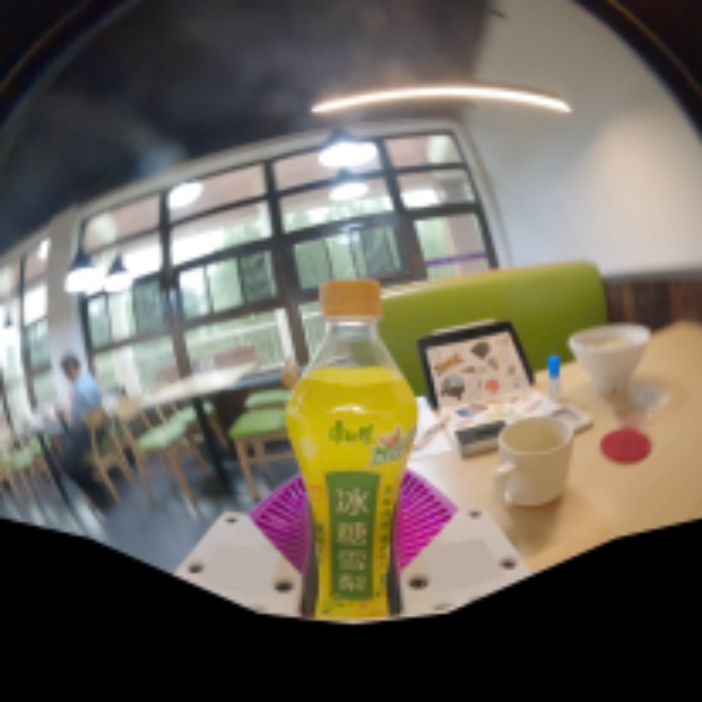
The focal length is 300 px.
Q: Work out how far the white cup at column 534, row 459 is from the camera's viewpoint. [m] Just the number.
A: 0.22
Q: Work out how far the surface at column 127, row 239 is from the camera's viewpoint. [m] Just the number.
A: 2.61
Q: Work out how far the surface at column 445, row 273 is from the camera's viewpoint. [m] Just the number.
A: 3.04
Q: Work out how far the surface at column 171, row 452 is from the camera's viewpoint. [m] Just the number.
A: 1.66
